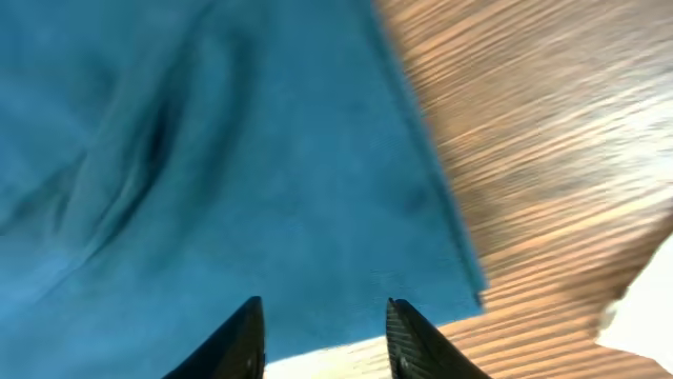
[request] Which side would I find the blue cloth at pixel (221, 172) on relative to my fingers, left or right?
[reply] left
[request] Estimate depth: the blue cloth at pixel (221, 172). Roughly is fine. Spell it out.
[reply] fifteen centimetres
